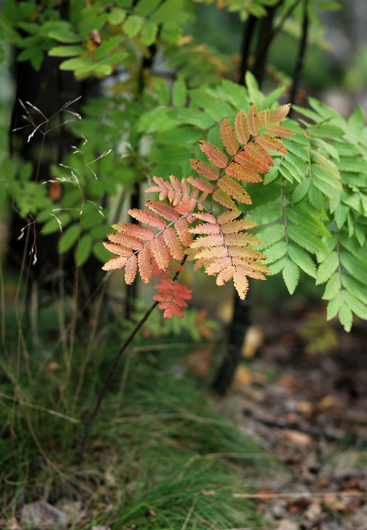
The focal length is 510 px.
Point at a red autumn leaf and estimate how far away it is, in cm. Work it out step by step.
Pixel: (228, 138)
Endpoints: (224, 118), (234, 154)
Size in pixels = √((234 - 224)² + (154 - 118)²) = 37 px
Real size ≈ 3.0 cm
Depth = focal length × real size / size in pixels = 510 × 3.0 / 37 = 41.4 cm
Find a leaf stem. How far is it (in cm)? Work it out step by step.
Pixel: (112, 372)
Endpoints: (79, 459), (185, 254)
Size in pixels = √((185 - 79)² + (459 - 254)²) = 231 px
Real size ≈ 23.1 cm
Depth = focal length × real size / size in pixels = 510 × 23.1 / 231 = 51.0 cm
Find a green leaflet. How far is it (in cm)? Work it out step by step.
Pixel: (191, 117)
Endpoints: (167, 113), (215, 122)
Size in pixels = √((215 - 167)² + (122 - 113)²) = 49 px
Real size ≈ 4.5 cm
Depth = focal length × real size / size in pixels = 510 × 4.5 / 49 = 46.8 cm
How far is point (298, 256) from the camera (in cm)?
41.6
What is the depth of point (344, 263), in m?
0.453
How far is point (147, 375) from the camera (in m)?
0.742
